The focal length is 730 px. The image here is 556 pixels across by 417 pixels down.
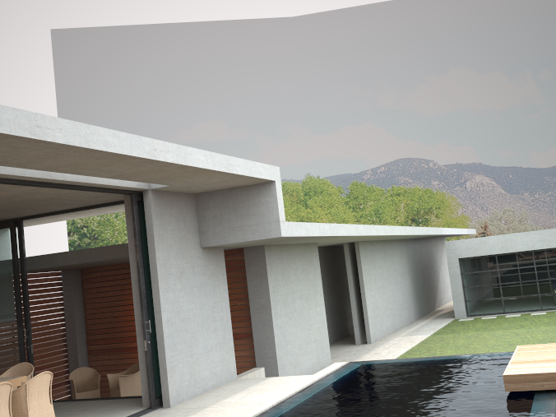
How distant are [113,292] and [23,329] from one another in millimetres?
3759

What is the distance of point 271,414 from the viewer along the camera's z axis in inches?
375

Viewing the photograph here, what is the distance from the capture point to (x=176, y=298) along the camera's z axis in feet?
37.4

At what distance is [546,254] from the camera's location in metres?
25.2

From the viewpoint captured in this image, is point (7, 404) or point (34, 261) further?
point (34, 261)

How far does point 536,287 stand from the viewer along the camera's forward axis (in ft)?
82.9

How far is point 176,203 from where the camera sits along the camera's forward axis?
11.8 m

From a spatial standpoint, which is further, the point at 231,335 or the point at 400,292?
the point at 400,292

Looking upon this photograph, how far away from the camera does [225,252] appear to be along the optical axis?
1550cm

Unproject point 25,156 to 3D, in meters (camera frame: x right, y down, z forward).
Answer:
(-2.55, -0.53, 7.39)

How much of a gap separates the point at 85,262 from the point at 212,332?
2.78 meters

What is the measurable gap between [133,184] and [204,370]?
3355mm

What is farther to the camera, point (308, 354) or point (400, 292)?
point (400, 292)

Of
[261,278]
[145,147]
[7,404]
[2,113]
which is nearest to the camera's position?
[2,113]

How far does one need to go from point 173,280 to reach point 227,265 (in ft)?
13.4

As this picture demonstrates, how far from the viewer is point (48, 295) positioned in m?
16.5

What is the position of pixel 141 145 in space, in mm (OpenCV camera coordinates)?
(-1544, -709, 8249)

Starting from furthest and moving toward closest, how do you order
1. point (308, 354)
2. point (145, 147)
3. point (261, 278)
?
point (308, 354)
point (261, 278)
point (145, 147)

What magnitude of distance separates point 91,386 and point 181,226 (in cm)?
514

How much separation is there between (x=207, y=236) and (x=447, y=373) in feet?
14.6

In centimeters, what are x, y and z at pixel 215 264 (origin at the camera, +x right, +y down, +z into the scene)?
(-109, 98, 1280)

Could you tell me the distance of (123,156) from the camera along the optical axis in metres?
8.04

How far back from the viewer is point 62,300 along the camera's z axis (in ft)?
55.5
